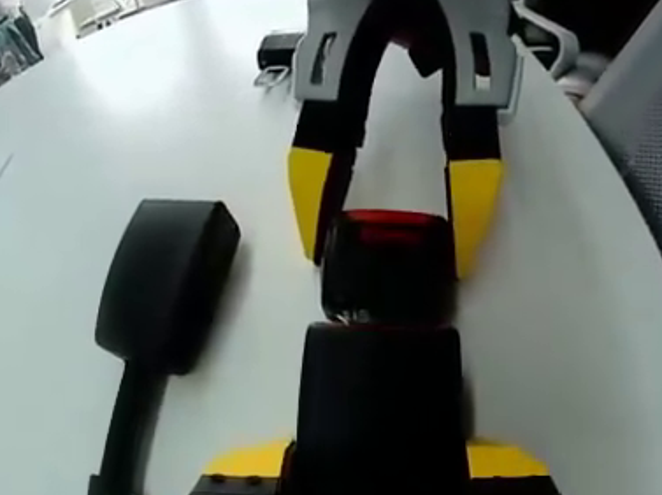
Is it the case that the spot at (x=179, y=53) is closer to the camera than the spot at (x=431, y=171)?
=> No
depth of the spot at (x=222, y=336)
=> Around 151 millimetres
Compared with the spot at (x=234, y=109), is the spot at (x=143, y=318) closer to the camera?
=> Yes
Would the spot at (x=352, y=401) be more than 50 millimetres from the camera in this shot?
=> Yes
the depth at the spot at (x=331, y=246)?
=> Around 144 millimetres
